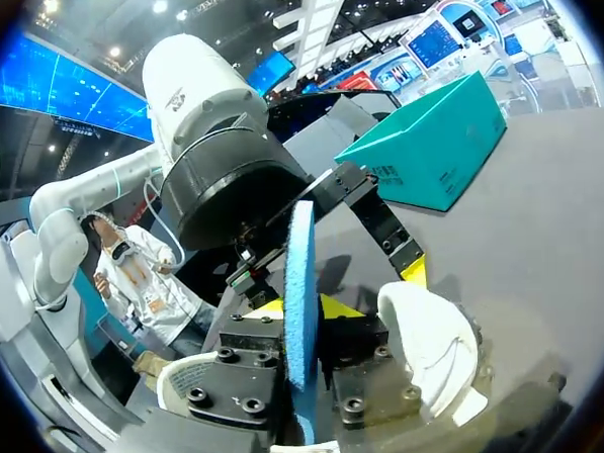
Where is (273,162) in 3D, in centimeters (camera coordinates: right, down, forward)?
(-1.2, -2.8, 9.0)

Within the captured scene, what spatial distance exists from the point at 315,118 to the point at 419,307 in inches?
110.43

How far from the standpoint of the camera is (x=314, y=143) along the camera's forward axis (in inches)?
95.63

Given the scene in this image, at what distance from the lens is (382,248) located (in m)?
0.13

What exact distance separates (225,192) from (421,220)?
323 mm

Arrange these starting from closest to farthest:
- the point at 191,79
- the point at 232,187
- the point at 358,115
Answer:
1. the point at 232,187
2. the point at 191,79
3. the point at 358,115

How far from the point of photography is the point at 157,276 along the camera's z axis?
1.04 m

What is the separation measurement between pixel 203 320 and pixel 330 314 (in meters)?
1.22

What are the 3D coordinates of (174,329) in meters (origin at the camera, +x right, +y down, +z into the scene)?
(-0.713, 0.582, 0.949)

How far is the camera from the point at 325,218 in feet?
2.32

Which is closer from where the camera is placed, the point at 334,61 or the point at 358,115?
the point at 358,115

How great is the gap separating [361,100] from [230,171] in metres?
2.91

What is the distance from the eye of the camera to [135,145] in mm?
4484

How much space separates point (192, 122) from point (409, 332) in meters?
0.18

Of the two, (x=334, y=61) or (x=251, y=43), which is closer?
(x=251, y=43)

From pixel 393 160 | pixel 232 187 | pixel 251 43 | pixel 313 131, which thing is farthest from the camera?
pixel 251 43

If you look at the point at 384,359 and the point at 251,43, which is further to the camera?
the point at 251,43

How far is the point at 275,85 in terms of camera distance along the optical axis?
17.620 feet

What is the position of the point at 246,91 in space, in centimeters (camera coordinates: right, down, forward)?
(-4.4, -10.5, 14.0)

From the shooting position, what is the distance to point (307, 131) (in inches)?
94.02

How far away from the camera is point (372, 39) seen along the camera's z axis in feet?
16.30

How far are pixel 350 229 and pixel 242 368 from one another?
1.498ft

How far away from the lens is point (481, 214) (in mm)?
211
